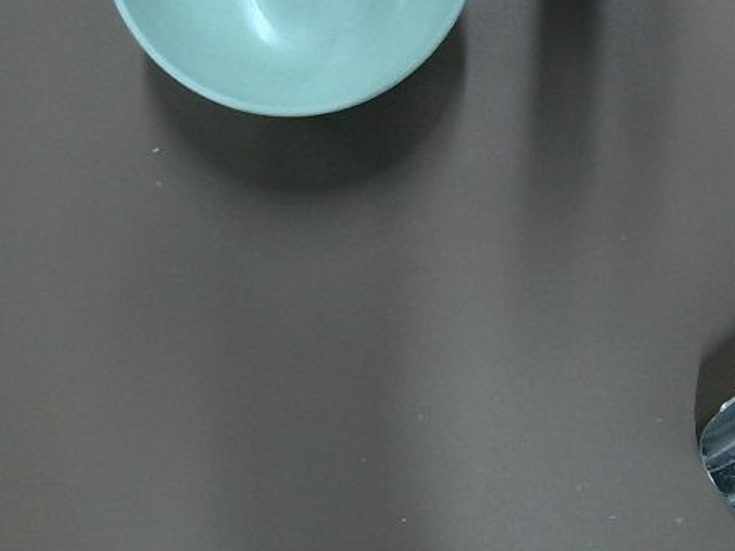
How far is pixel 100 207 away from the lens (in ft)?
1.101

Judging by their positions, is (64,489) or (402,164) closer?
(402,164)

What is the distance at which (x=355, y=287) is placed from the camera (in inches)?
12.77

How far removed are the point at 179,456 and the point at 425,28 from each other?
0.207 meters

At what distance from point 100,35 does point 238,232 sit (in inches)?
4.07

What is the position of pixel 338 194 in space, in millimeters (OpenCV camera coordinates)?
(-12, -35, 324)

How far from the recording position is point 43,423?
34.2 cm

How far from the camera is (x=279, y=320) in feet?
1.078

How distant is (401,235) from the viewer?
32.1cm

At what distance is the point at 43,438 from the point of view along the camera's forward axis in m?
0.343

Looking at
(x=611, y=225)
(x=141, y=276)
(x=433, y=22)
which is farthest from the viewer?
(x=141, y=276)

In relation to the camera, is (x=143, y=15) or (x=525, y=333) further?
(x=525, y=333)

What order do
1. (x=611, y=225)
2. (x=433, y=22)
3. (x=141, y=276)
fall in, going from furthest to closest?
(x=141, y=276) → (x=611, y=225) → (x=433, y=22)

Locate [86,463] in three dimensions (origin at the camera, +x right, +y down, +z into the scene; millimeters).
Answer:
(-122, 82, 341)

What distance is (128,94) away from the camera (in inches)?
13.08

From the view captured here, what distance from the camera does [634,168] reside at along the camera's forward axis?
0.309 m

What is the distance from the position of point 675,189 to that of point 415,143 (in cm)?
11.0

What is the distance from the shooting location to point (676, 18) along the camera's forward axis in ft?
1.000

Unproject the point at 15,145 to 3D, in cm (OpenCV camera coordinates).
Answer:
(-15.2, -5.7, 33.9)

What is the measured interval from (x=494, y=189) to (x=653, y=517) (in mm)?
154

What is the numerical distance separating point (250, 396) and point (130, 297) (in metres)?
0.067

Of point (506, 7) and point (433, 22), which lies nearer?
point (433, 22)

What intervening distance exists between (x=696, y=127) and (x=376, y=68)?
13.5 centimetres
